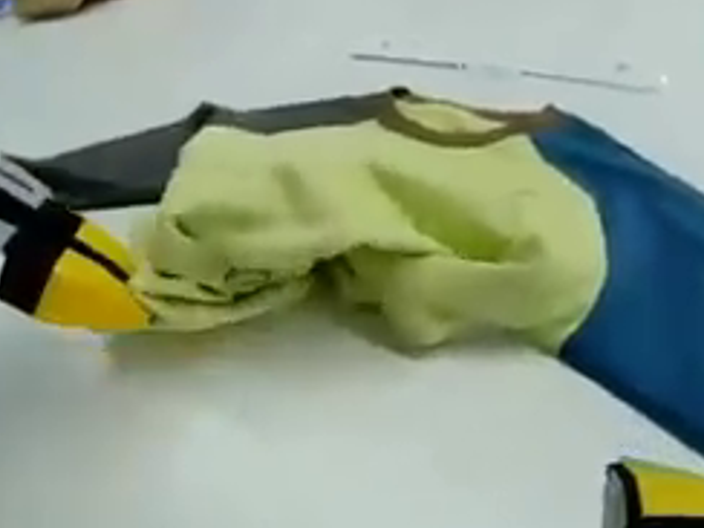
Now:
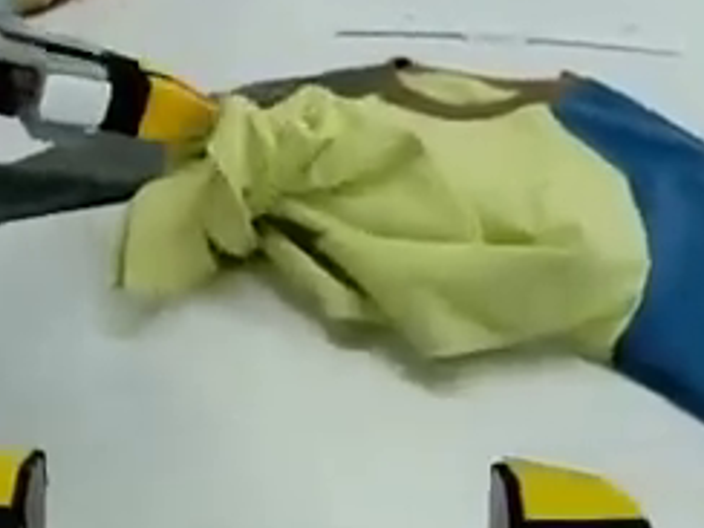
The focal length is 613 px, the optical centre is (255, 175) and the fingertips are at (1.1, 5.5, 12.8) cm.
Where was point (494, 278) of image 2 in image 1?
[466, 284]
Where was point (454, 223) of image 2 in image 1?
[435, 236]
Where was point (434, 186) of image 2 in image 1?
[420, 203]
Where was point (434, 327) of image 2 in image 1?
[412, 322]
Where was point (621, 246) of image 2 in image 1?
[582, 262]
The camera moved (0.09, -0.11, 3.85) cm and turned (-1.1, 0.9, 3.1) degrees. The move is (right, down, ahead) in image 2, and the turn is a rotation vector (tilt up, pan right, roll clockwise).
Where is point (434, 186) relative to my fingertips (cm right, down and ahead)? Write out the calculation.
Same point in image 1: (420, 203)
Lens distortion: small
Without the rotation = (420, 203) rotated by (1.1, -0.9, -3.1) degrees = (411, 182)
Disparity in x = 411 − 434 = -23 px
Pixels from centre = 411 − 255 = 156 px
Depth = (focal length × move right − pixels from centre × move ahead) / disparity = (613 × 0.09 − 156 × 3.85) / (-23) = (55.17 − 600.6) / (-23) = -545.43 / (-23) = 23.7 cm
Right of the camera ≈ 7.1 cm
Down from the camera ≈ 0.4 cm
From the fingertips = (right, down, depth) − fingertips = (7.1, 0.4, 23.7) − (1.1, 5.5, 12.8) = (6.0, -5.1, 10.9) cm
Is that point where the fingertips would close? no
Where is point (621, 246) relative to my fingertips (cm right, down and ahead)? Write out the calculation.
Same point in image 1: (582, 262)
Lens distortion: too large to triangulate
Estimated depth ≈ 18.3 cm
Right of the camera ≈ 12.6 cm
Down from the camera ≈ 2.4 cm
From the fingertips = (right, down, depth) − fingertips = (12.6, 2.4, 18.3) − (1.1, 5.5, 12.8) = (11.5, -3.1, 5.5) cm
Is that point where the fingertips would close? no
